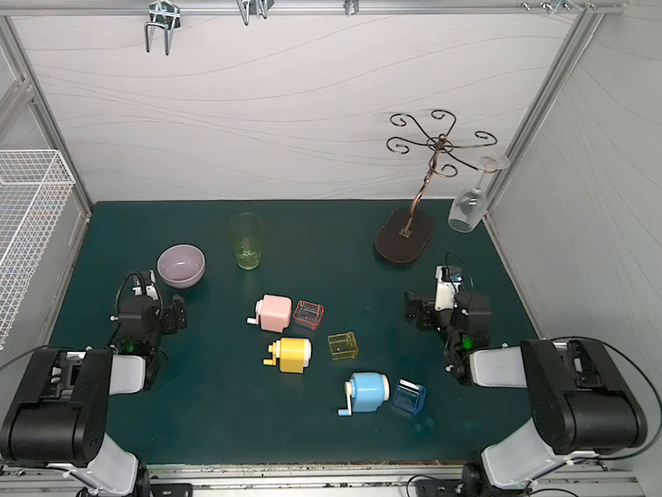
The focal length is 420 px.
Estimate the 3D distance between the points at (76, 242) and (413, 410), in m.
0.98
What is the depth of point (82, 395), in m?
0.48
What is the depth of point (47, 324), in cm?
104.5
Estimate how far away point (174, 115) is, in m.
1.07
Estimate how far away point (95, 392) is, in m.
0.48
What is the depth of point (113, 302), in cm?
72.7
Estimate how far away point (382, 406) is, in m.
0.83
